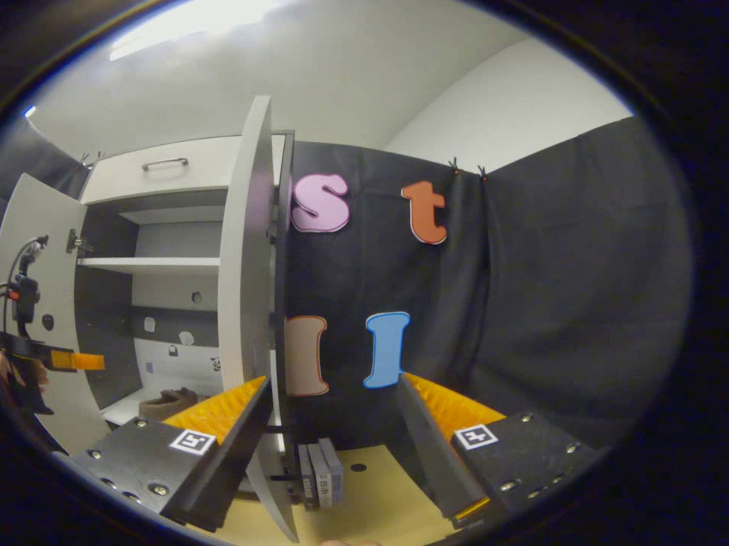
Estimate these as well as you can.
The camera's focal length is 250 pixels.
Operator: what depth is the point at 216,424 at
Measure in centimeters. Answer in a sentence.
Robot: Relative to the camera, the point at 216,424 sits at a depth of 7.4 centimeters.
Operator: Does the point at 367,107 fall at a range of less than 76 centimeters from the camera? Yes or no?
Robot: no
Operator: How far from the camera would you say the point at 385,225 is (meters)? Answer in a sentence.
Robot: Looking through the camera, the point at 385,225 is about 0.801 meters away.
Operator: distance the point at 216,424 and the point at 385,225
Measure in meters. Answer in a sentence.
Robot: In the real scene, the point at 216,424 and the point at 385,225 are separated by 0.783 meters, point to point.
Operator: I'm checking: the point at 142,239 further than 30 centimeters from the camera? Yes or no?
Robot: yes
